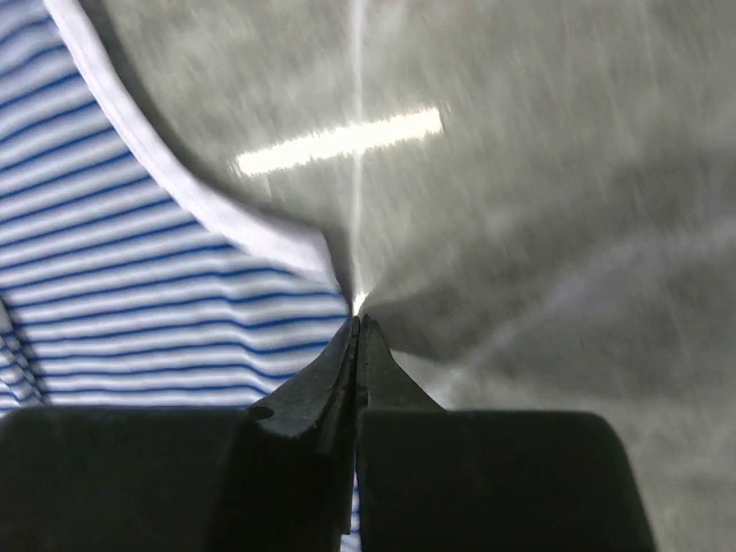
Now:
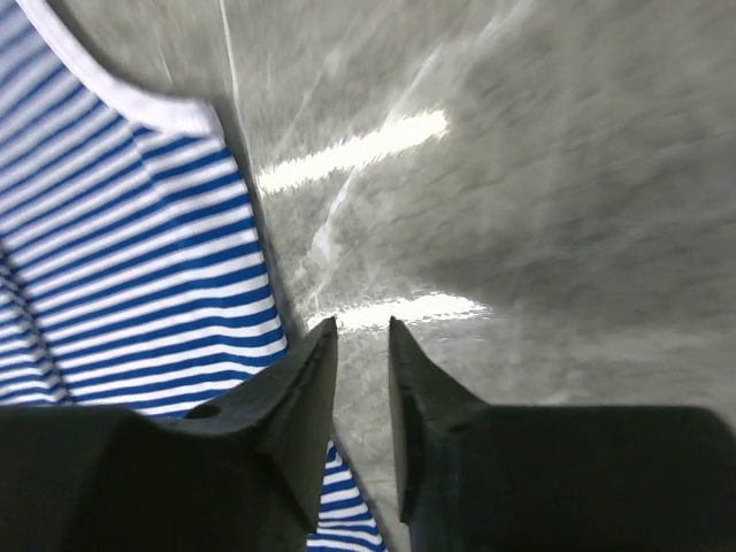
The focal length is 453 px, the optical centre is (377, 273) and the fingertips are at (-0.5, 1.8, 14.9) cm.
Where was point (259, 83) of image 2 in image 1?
[390, 224]
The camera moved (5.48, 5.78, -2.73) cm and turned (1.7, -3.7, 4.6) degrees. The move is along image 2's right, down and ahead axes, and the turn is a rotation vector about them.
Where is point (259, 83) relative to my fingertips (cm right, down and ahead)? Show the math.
Same point in image 1: (390, 224)
Lens distortion: small
Corrected for the turn = (390, 224) rotated by (-1.7, 3.7, -4.6) degrees = (416, 235)
Disparity in x = 416 - 259 = 157 px
Pixels from centre = 416 - 377 = 39 px
Depth = (focal length * move right - pixels from centre * move ahead) / disparity = (453 * 5.48 - 39 * (-2.73)) / 157 = (2482.44 - (-106.47)) / 157 = 2588.91 / 157 = 16.5 cm
Right of the camera = (x - centre x) * depth / focal length = (259 - 377) * 16.5 / 453 = -4.3 cm
Down from the camera = (y - centre y) * depth / focal length = (83 - 273) * 16.5 / 453 = -6.9 cm
Offset = (right, down, depth) - fingertips = (-4.3, -6.9, 16.5) - (-0.5, 1.8, 14.9) = (-3.8, -8.7, 1.6) cm
Between the fingers? no
